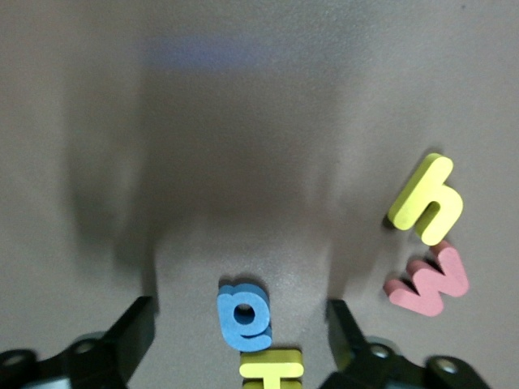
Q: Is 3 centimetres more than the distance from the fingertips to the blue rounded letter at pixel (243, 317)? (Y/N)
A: Y
